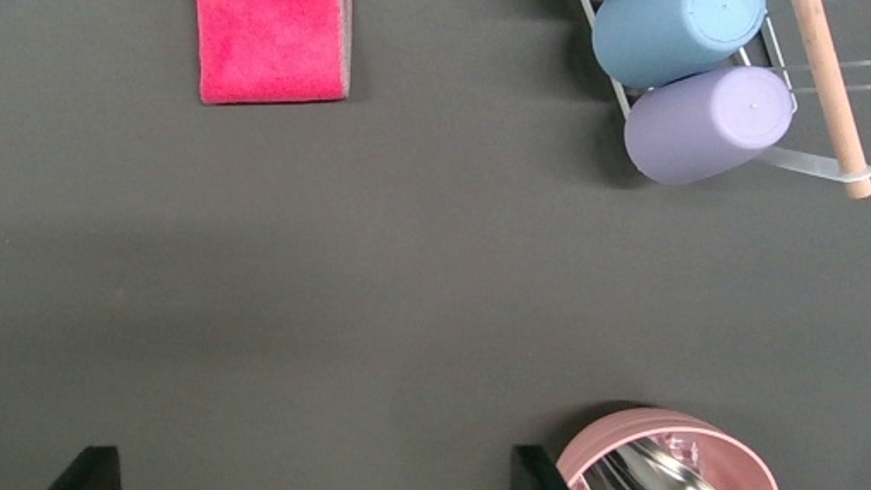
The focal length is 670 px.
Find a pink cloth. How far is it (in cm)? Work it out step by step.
Location: (270, 0)
Opposite edges: (199, 25), (348, 21)
Size in pixels = √((348 - 199)² + (25 - 21)²) = 149 px
Real size ≈ 11.8 cm
Depth = focal length · real size / size in pixels = 670 · 11.8 / 149 = 53.1 cm
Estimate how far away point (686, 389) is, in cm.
62.3
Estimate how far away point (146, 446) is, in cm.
64.9
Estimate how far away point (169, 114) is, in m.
0.56
